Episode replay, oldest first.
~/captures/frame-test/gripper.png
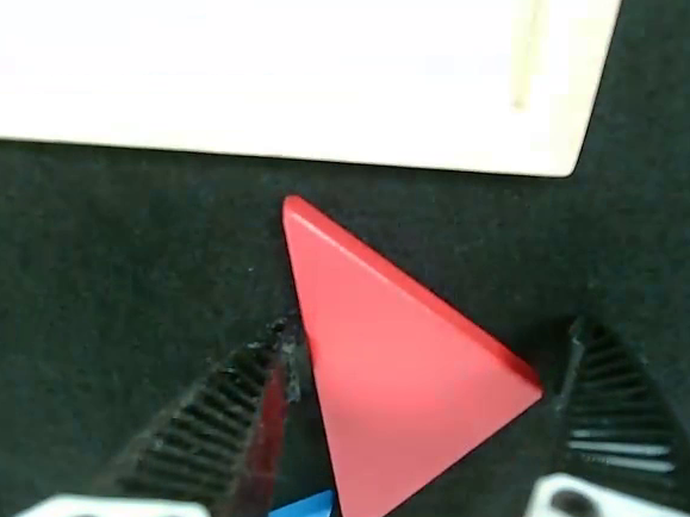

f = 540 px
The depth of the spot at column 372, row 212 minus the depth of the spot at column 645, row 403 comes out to 2.1 centimeters.
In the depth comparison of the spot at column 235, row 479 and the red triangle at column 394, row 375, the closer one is the spot at column 235, row 479.
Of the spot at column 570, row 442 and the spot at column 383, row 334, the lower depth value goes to the spot at column 570, row 442.
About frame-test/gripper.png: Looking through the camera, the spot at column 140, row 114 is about 10.1 centimeters away.
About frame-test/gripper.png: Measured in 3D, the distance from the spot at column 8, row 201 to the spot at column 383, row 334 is 8.2 centimeters.
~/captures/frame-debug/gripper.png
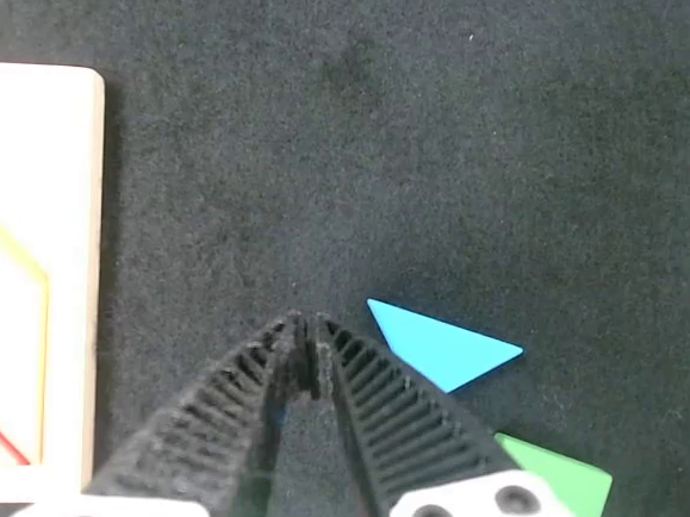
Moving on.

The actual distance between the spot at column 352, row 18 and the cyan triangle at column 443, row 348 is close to 10.5 centimeters.
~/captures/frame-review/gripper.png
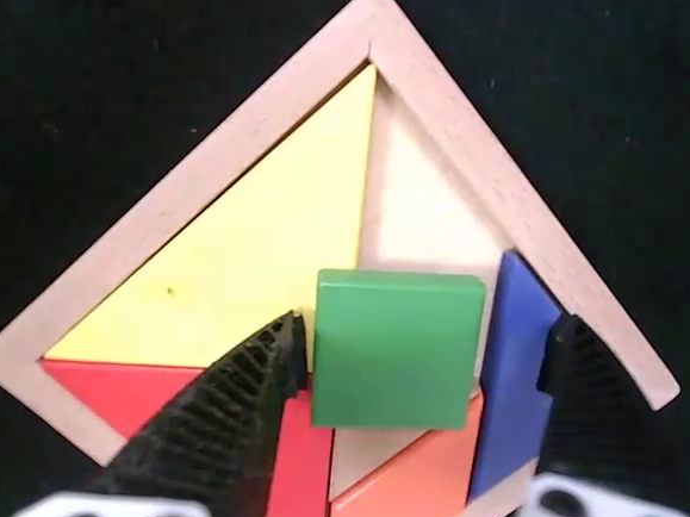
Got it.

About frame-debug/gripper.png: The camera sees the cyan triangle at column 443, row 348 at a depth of 15.7 centimeters.
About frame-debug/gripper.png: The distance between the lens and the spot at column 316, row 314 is 16.3 centimeters.
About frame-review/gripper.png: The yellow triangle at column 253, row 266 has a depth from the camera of 12.6 centimeters.
